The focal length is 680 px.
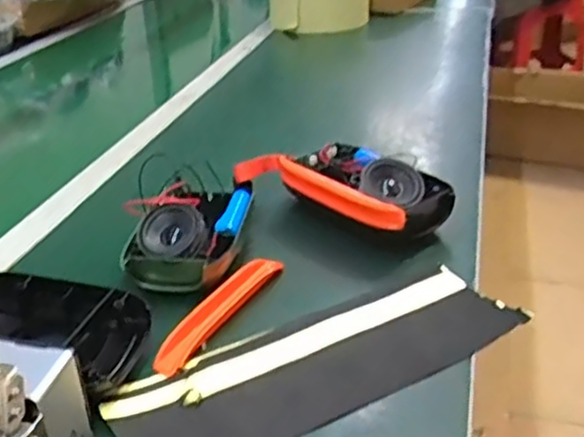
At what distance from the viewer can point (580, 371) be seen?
66.81 inches

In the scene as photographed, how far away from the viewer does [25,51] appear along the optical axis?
56.07 inches

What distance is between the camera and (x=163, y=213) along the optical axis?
56.4 cm

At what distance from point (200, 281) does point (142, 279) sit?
0.049 m

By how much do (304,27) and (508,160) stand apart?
1.439 meters

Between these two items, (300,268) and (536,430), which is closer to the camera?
(300,268)

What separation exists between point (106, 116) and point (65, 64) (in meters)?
0.415

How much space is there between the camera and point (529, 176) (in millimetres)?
2585

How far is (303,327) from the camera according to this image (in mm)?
521

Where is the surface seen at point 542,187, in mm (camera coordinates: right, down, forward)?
(908, -116, 2593)

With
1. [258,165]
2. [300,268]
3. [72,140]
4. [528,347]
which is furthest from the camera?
[72,140]

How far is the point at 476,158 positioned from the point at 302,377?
0.427 metres

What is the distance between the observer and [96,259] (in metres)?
0.910

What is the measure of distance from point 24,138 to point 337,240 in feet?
4.400

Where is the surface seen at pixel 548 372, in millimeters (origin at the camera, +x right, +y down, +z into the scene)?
(569, 342, 1614)

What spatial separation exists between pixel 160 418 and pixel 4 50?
1.172 metres

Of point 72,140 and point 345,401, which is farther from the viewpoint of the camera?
point 72,140

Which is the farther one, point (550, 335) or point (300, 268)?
point (550, 335)

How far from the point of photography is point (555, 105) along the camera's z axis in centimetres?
251.7

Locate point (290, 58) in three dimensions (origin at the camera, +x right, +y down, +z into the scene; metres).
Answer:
(-0.004, -0.317, 1.346)

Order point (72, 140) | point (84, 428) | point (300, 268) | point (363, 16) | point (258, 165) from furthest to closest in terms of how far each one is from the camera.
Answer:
point (72, 140)
point (363, 16)
point (258, 165)
point (300, 268)
point (84, 428)

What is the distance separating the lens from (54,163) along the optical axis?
186.7 cm

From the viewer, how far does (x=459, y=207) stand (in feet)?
2.599
